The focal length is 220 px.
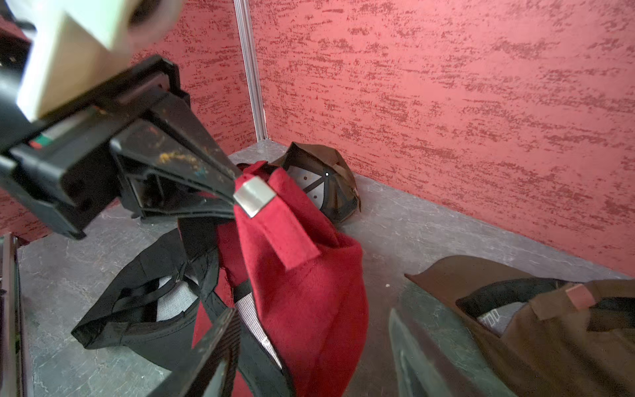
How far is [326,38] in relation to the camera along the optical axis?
58.2 centimetres

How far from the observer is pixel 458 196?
20.83 inches

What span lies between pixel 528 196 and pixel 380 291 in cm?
34.6

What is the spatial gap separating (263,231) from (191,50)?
2.540ft

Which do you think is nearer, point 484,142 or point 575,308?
point 575,308

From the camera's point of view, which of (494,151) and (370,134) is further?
(370,134)

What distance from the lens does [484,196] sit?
1.613ft

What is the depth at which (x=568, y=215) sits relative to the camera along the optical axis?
412mm

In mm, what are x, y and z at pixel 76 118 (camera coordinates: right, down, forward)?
(-109, -33, 103)

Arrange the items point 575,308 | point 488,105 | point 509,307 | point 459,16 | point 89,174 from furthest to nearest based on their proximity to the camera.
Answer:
point 488,105 → point 459,16 → point 509,307 → point 575,308 → point 89,174

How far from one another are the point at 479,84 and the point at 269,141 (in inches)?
27.05

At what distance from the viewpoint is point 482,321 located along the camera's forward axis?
1.149 feet

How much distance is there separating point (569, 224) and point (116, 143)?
655 mm

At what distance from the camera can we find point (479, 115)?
43.6 centimetres

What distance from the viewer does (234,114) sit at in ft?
2.77

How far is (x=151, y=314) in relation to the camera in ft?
1.18

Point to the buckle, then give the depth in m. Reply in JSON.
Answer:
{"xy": [254, 196], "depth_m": 0.122}

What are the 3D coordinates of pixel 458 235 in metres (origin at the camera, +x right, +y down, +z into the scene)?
(0.316, 0.084, 0.483)
